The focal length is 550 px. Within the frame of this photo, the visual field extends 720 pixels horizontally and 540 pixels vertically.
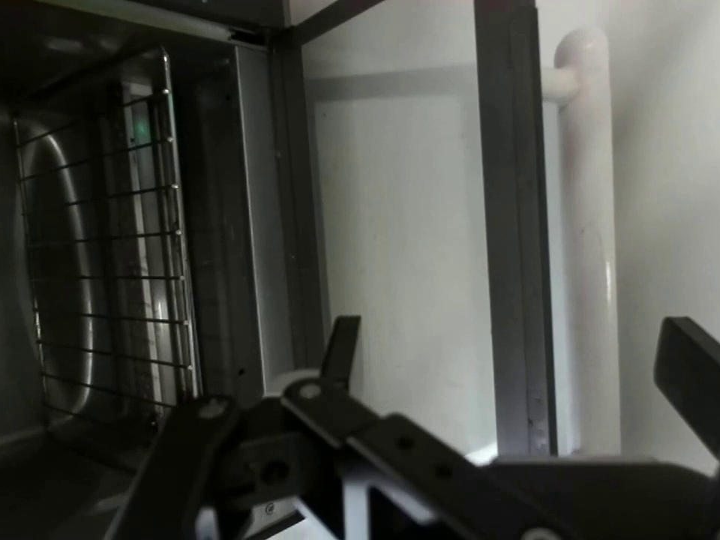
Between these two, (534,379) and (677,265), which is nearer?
(534,379)

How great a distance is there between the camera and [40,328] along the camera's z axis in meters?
0.463

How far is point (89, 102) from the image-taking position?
15.89 inches

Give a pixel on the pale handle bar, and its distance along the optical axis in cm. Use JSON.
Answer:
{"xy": [589, 248], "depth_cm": 21.5}

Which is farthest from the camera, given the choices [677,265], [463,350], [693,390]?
[463,350]

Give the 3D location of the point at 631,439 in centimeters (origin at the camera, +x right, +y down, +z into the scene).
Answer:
(12.6, 7.9, 24.5)

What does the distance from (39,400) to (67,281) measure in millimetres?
95

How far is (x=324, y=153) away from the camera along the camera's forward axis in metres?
0.348

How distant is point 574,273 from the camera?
21.8 centimetres

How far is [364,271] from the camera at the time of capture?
13.12 inches

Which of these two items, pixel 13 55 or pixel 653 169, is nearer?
pixel 653 169

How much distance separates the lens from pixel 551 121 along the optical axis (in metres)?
0.216

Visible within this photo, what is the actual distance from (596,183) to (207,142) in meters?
0.253

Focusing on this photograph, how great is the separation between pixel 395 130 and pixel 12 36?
0.200m

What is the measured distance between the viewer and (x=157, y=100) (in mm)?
390

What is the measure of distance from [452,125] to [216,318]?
216mm

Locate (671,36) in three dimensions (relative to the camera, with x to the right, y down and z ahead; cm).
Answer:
(13.1, -9.9, 22.2)

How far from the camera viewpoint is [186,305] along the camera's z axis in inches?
12.13
